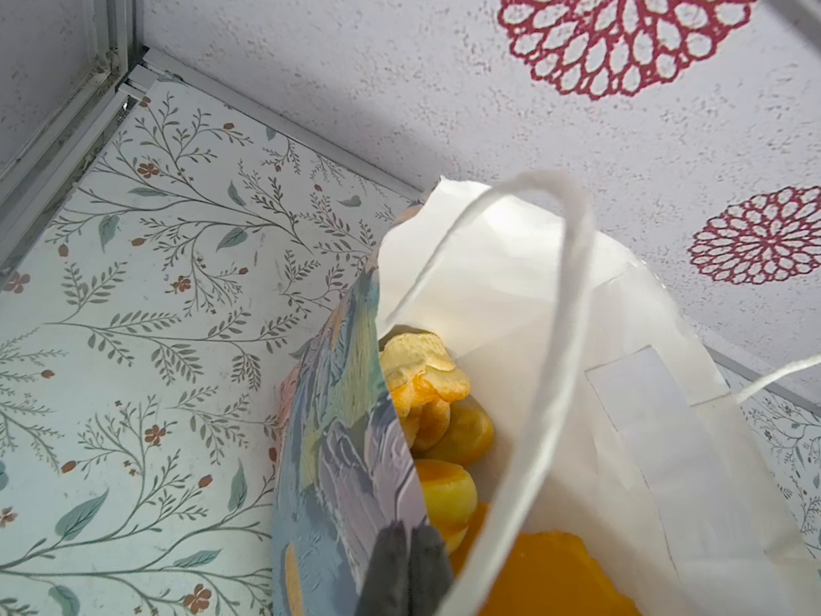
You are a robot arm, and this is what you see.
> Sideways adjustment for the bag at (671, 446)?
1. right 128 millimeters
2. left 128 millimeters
1
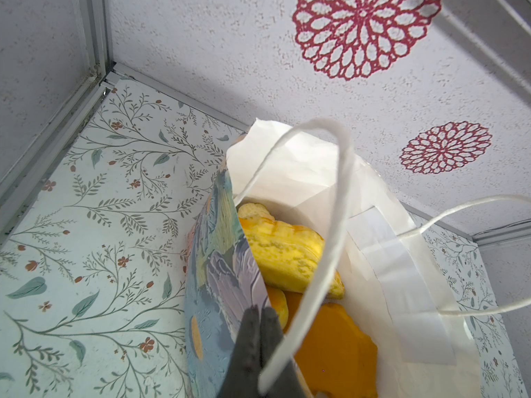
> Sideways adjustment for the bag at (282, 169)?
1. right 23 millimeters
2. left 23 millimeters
1
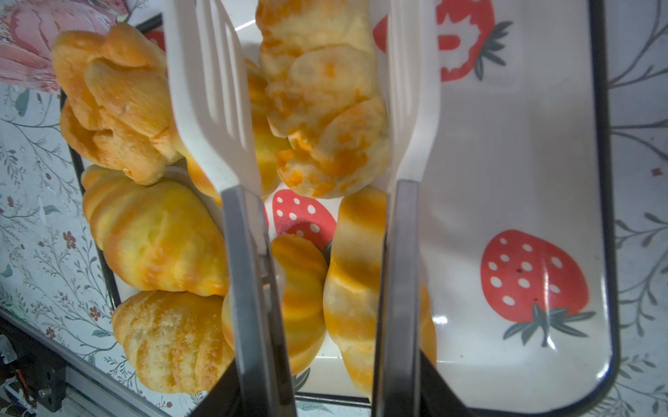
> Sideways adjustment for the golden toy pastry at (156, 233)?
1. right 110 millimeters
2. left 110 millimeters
2
